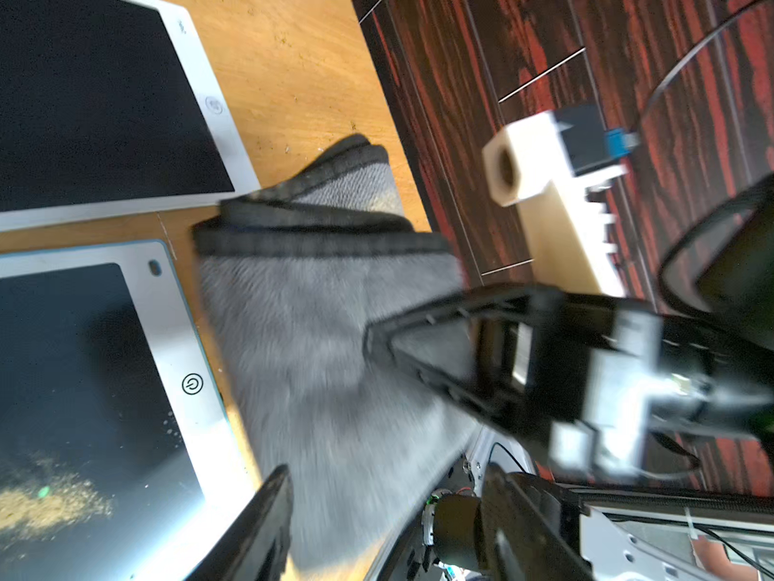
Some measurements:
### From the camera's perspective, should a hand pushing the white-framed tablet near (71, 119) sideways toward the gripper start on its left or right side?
left

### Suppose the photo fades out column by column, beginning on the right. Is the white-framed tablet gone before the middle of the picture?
no

